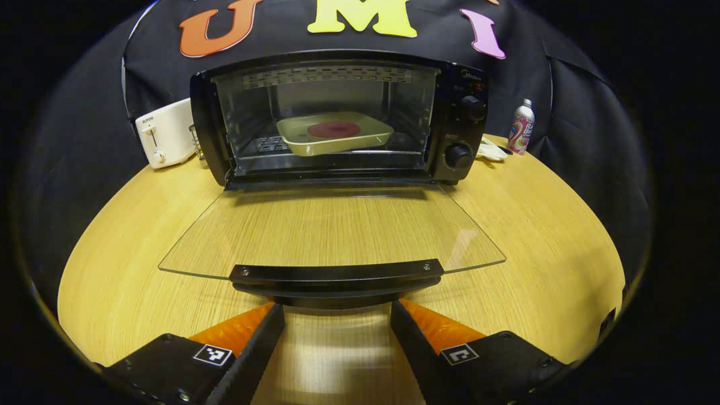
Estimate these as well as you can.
relative depth the black electric oven at <458, 111> wrt the spot at pixel <470, 312> = 5.8 centimetres
camera depth of the spot at pixel <230, 69> = 14.1 centimetres
distance between the spot at pixel <366, 345> and the black electric oven at <458, 111> = 25.3 centimetres
